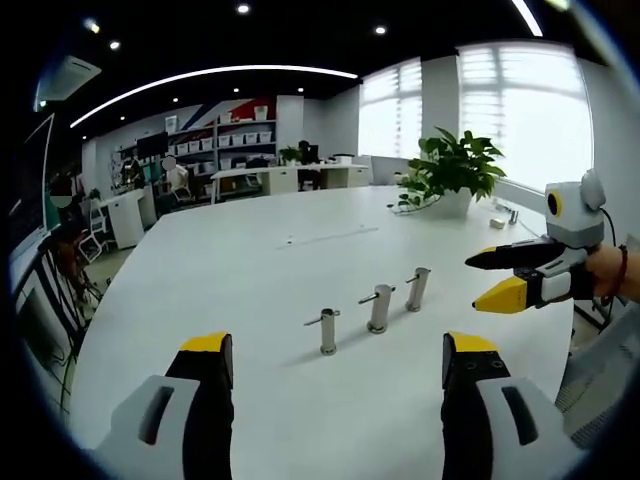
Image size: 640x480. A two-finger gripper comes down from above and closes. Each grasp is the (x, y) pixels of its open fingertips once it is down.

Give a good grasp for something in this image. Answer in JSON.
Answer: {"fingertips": [[354, 302], [403, 319]]}

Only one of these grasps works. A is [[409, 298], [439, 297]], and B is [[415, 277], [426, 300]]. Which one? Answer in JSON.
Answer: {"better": "B", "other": "slips"}

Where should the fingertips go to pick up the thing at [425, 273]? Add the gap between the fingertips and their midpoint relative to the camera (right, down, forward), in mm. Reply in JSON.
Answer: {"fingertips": [[404, 280], [425, 299]], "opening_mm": 50, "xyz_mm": [116, 65, 278]}

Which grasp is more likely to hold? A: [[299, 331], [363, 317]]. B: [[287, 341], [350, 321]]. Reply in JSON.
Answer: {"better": "B", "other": "blocked"}

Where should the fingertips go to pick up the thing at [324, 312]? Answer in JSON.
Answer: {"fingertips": [[316, 326], [338, 340]]}

